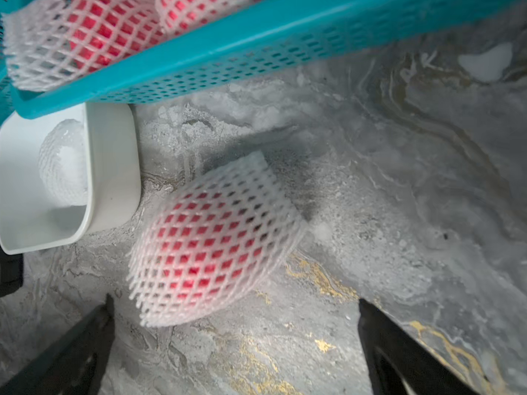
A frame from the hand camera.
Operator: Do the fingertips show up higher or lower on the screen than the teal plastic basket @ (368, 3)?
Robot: The fingertips are lower in the 2D image.
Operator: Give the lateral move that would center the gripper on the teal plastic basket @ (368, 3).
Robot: It comes to 4 cm right.
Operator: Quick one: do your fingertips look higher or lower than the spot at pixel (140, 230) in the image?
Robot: In the image, the fingertips appear lower than the spot at pixel (140, 230).
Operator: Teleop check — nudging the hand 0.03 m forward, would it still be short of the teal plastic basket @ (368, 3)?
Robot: nope
